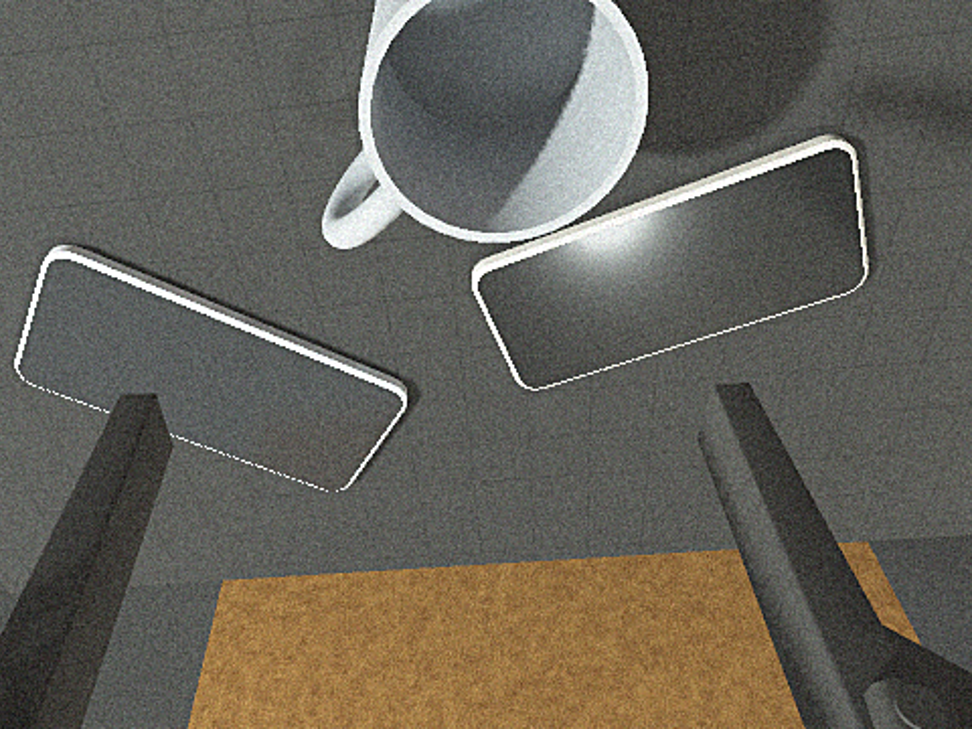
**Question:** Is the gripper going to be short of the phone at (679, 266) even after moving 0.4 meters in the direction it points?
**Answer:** nope

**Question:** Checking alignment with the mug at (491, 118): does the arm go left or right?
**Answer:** right

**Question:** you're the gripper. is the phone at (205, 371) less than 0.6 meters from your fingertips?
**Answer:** yep

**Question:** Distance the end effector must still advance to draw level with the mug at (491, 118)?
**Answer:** 0.181 meters

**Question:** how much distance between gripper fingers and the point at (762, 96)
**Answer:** 0.219 meters

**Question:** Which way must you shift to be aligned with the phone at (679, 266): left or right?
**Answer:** right

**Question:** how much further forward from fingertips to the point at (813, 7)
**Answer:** 0.184 meters

